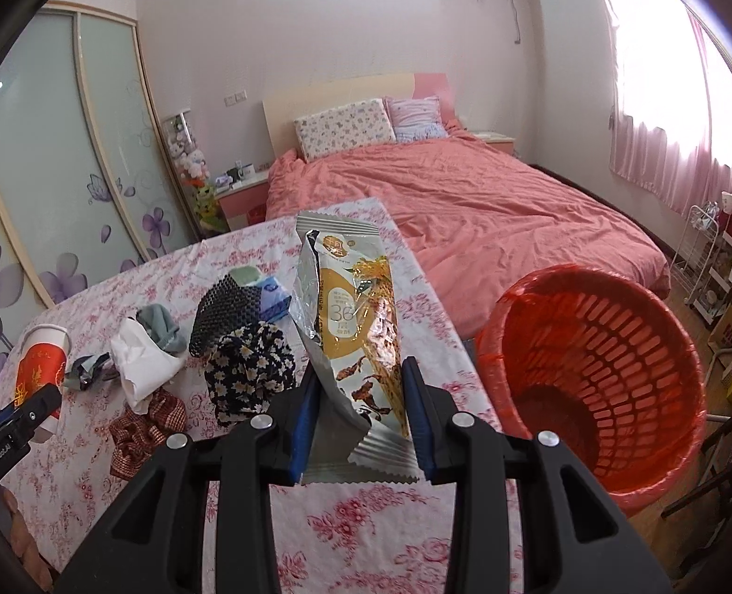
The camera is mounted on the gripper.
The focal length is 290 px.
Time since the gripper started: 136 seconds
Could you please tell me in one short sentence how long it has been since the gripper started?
It has been 136 seconds since the gripper started.
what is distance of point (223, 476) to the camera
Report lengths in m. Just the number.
0.052
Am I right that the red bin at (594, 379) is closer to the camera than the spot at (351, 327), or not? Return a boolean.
false
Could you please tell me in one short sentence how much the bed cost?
I'm sorry, but the photo can't show what the bed cost.
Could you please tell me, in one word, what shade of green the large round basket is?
Red
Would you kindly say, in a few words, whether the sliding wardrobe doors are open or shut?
They look shut.
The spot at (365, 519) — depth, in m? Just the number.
0.135
